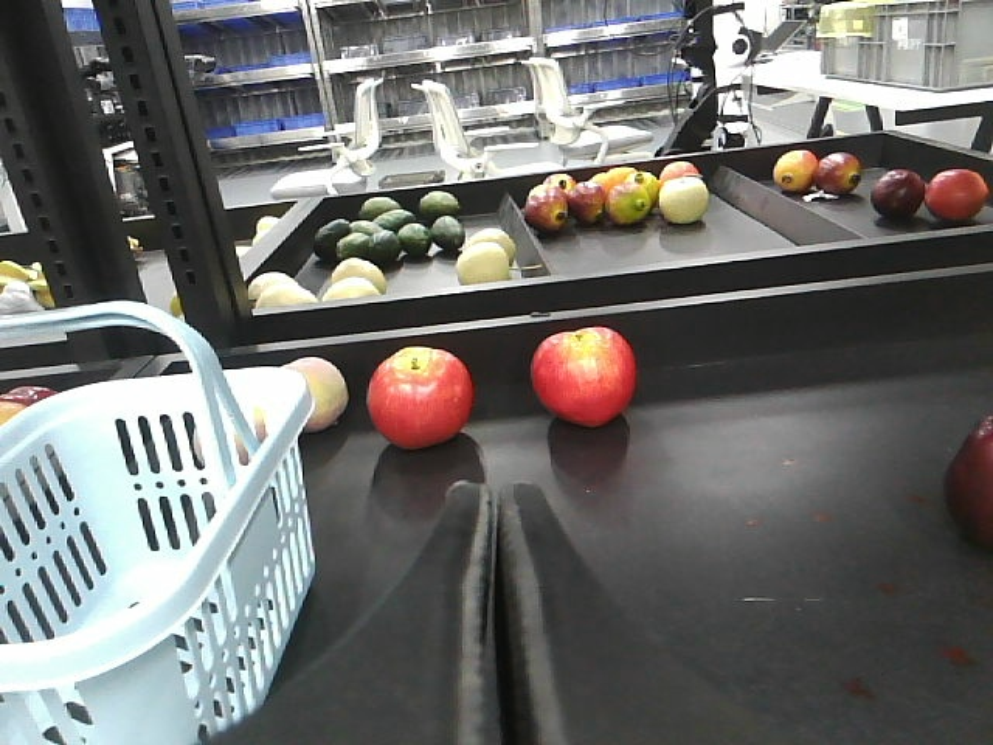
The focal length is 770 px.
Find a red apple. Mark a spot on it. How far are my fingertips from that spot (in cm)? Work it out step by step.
Where the fingertips would meet: at (492, 542), depth ≈ 12.0 cm
Red apple: at (584, 371), depth ≈ 68.7 cm
Ahead = object depth − fingertip depth = 68.7 − 12.0 = 56.7 cm
Right of the fingertips ≈ 8.3 cm
Down from the fingertips ≈ -1.2 cm
Total distance = √(ahead² + right² + down²) = √(56.7² + 8.3² + (-1.2)²) = 57.3 cm
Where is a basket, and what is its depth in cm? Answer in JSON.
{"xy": [157, 567], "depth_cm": 58.5}
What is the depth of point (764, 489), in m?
0.599
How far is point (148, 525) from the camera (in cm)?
58.3
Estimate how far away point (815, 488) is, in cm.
59.3
